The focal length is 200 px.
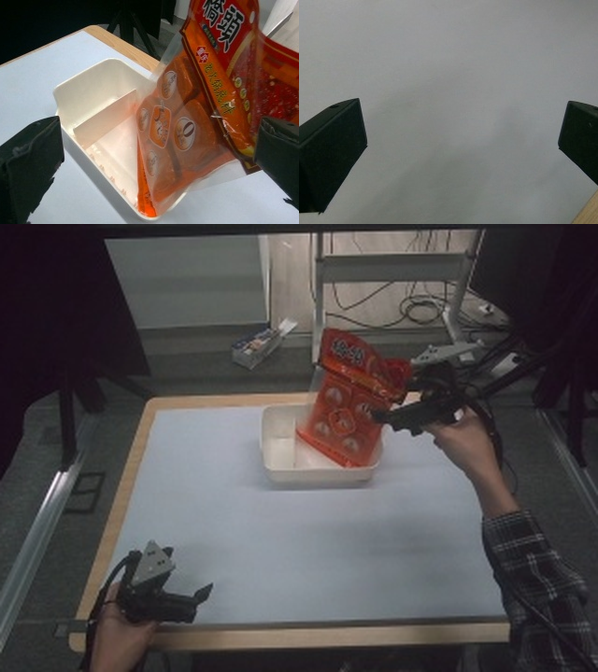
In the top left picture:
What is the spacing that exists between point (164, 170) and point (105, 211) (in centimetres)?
11.2

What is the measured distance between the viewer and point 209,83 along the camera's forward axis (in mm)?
196

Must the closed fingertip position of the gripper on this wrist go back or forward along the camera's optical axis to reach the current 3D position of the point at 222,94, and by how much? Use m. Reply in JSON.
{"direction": "forward", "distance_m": 0.068}

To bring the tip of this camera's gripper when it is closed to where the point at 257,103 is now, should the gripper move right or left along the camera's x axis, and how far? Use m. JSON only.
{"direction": "right", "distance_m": 0.068}

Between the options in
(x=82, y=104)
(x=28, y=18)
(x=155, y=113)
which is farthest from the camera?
(x=28, y=18)

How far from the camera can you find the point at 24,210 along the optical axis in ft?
0.202

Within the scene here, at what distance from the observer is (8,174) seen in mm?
55

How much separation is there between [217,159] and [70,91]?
0.245m

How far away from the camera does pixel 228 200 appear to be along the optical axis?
0.960 feet

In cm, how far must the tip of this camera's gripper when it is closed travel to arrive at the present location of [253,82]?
8.0

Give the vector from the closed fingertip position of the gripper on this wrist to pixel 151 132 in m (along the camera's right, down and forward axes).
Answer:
(-0.001, 0.022, 0.162)

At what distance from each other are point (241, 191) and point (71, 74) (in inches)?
15.96

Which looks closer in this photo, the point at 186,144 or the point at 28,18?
the point at 186,144

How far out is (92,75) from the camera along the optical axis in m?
0.338

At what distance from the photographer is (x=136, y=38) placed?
1629mm

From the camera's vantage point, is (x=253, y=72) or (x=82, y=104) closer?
(x=253, y=72)

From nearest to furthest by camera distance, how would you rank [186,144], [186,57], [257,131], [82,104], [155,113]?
[257,131]
[186,144]
[186,57]
[155,113]
[82,104]

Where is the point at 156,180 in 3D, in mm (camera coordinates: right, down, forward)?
(9, 87, 257)

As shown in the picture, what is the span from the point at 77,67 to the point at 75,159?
242mm

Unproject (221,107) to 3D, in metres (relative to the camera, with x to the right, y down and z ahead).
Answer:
(0.061, -0.004, 0.178)

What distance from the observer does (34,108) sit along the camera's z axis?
0.392m

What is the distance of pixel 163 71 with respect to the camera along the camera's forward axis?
0.866 feet

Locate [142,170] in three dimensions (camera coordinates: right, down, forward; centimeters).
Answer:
(-1.1, 8.8, 30.5)

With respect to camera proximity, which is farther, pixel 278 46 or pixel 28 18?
pixel 28 18

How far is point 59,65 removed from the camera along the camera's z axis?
1.560 feet

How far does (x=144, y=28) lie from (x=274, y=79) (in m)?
1.455

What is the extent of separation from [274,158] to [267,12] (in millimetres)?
1546
